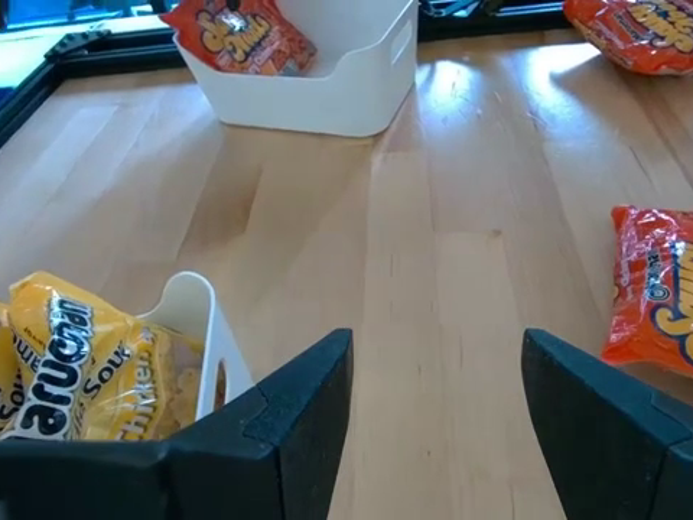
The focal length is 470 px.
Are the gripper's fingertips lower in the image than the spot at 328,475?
No.
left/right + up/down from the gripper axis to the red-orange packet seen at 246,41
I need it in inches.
Move 5.6 inches to the left and 4.0 inches up.
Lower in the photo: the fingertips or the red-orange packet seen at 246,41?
In the photo, the fingertips appear lower than the red-orange packet seen at 246,41.
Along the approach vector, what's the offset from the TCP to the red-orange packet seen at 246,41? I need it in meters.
Around 0.363 meters to go.
